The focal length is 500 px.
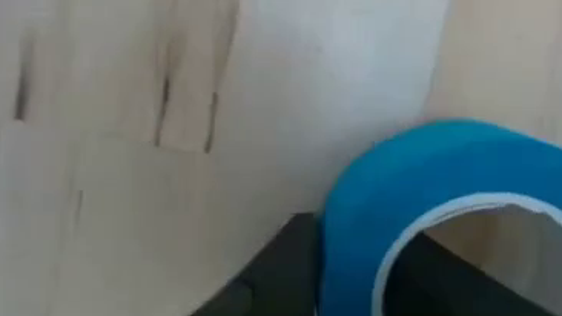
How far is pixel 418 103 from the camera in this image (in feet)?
0.344

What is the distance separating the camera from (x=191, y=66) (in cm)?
9.8

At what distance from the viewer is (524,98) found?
107 mm

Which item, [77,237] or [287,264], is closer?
[287,264]

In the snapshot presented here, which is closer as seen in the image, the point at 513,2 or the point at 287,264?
the point at 287,264

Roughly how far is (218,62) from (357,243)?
4.4 cm

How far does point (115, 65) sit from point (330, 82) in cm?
4.2

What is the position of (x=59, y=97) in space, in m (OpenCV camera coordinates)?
(-0.042, -0.011, 0.096)

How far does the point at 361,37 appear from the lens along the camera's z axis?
101mm

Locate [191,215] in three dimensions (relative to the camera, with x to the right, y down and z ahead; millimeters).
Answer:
(-18, 12, 103)

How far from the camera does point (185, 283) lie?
0.344ft

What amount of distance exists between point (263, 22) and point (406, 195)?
4.3cm

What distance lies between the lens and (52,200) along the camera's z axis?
99 millimetres

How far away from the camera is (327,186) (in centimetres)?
10.5

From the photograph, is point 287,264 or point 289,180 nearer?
point 287,264

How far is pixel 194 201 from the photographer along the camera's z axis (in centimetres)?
10.2

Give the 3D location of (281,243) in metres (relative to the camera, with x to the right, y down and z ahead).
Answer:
(0.000, 0.015, 0.090)

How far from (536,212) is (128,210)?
7.9 cm

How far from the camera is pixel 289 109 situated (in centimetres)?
10.2

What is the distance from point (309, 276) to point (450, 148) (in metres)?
0.033

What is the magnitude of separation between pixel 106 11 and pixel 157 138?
0.026 m
